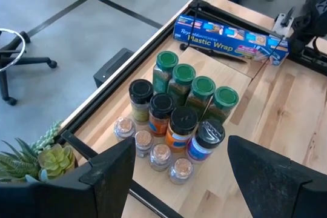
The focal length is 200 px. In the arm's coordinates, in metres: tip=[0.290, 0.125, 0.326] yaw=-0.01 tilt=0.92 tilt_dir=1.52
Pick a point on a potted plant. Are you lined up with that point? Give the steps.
Potted plant: pixel (39, 159)
Where the gripper would land if it went straight down: (158, 210)
Gap right in the picture ≈ -0.214 m
Gap up in the picture ≈ 0.072 m
Picture right, in the arm's axes = (cos(yaw), sin(yaw)) = (cos(-0.01), sin(-0.01)) = (1.000, -0.010)
Picture up, in the arm's axes = (-sin(yaw), cos(yaw)) = (0.010, 1.000)
Move = gap right * picture right + gap up * picture up = -0.214 * (1.000, -0.010) + 0.072 * (0.010, 1.000) = (-0.213, 0.074) m
New position = tip + move = (0.290, 0.125) + (-0.213, 0.074) = (0.077, 0.199) m
Distance to move = sqrt((-0.213)^2 + 0.074^2) = 0.225 m
Lined up (within 0.02 m)? 0.225 >= 0.02, so no
